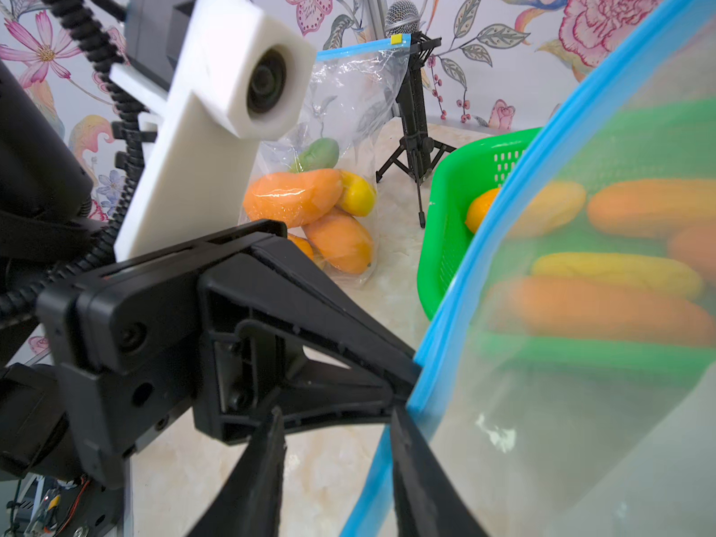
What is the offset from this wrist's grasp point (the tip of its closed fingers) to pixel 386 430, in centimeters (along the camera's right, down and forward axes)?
(1.4, 0.3, 0.6)

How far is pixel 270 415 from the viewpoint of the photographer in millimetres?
90

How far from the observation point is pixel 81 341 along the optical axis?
7.7 centimetres

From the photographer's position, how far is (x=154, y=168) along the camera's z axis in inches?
3.51

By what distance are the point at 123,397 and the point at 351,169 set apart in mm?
372

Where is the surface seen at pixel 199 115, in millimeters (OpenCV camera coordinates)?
(-48, -43, 87)

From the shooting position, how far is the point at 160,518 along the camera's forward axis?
0.303 m

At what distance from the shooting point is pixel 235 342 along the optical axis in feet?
0.322

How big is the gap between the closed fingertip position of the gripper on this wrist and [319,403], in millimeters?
16

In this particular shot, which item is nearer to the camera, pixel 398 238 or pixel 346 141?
pixel 346 141

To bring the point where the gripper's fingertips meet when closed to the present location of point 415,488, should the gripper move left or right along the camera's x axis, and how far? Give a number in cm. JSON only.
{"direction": "right", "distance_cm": 1.7}

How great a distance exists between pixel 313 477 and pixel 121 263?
0.268 m

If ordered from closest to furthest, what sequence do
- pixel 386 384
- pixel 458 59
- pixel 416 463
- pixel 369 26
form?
pixel 416 463 → pixel 386 384 → pixel 458 59 → pixel 369 26

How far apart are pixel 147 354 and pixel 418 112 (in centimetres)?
46.1

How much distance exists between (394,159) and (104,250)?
0.458m

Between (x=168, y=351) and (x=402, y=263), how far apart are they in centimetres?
34.9

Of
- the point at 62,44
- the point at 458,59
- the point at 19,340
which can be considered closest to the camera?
the point at 19,340

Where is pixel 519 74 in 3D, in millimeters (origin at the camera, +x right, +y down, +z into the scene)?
(261, -294, 490)

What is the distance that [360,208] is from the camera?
0.386 m

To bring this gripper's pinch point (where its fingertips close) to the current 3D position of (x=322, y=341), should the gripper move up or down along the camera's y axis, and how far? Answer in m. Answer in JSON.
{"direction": "up", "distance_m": 0.026}

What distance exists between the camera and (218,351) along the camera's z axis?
0.099 meters

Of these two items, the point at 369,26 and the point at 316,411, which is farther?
the point at 369,26

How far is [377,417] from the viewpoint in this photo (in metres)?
0.103

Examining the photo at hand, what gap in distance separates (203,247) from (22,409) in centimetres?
35.3

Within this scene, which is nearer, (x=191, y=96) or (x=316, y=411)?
(x=191, y=96)

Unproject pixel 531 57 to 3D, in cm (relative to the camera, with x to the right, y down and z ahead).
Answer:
(26.5, -30.2, 46.4)

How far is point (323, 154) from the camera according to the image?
15.44 inches
